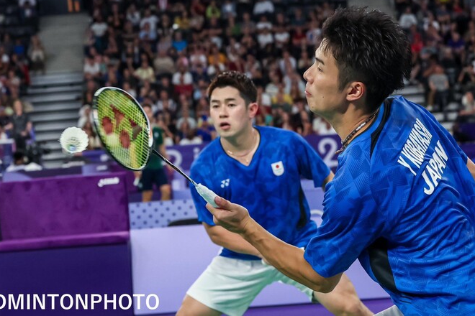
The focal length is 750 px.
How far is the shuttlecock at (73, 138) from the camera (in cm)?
304.7
